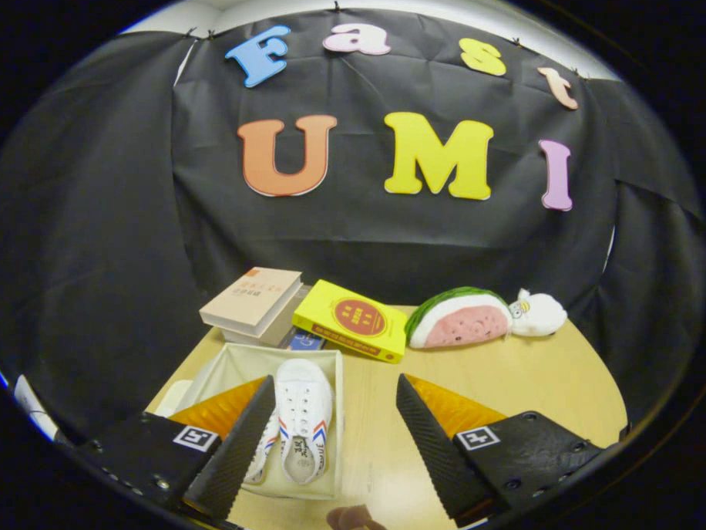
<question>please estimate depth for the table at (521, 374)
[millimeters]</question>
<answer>406 millimeters.</answer>
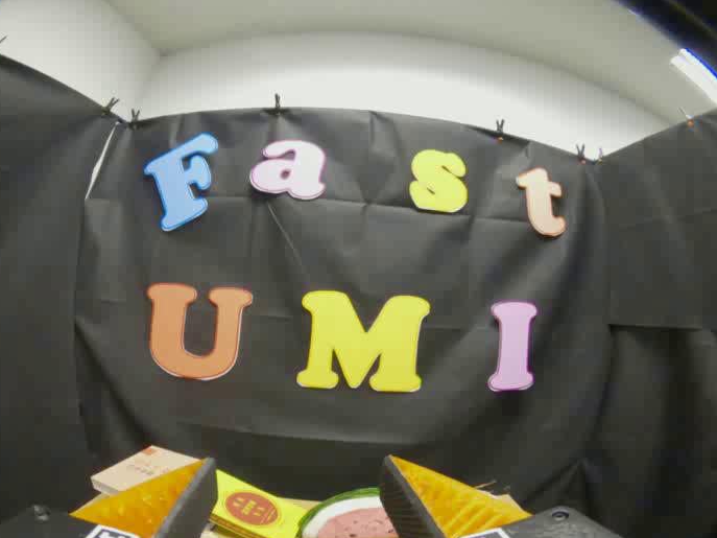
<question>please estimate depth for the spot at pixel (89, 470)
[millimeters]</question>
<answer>613 millimeters.</answer>
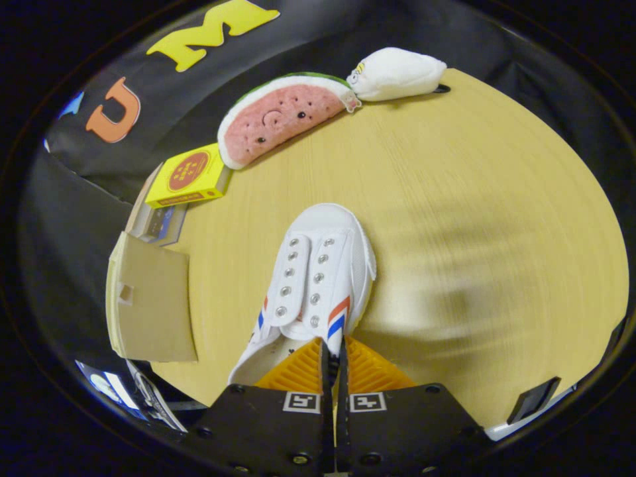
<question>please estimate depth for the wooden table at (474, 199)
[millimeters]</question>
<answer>177 millimeters.</answer>
